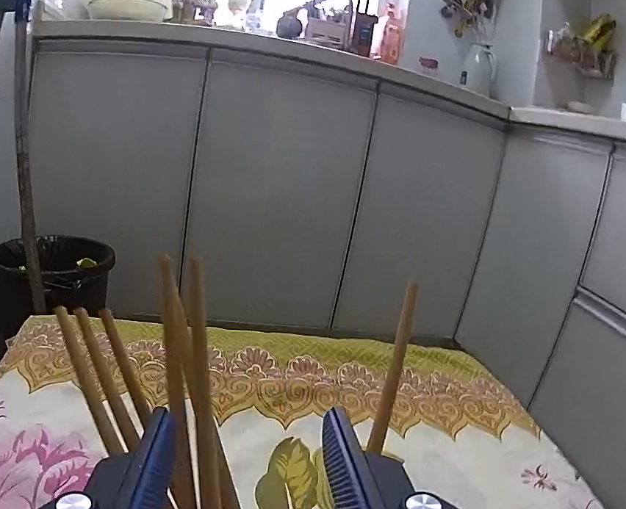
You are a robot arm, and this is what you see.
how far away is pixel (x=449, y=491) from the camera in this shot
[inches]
13.7 in.

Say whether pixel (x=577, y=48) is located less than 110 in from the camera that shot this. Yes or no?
Yes.

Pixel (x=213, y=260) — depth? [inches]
41.1 in.

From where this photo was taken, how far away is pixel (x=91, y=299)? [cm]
73.9 cm.

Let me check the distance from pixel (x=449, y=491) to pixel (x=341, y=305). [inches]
32.5 in.

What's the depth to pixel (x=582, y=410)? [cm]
79.6 cm.

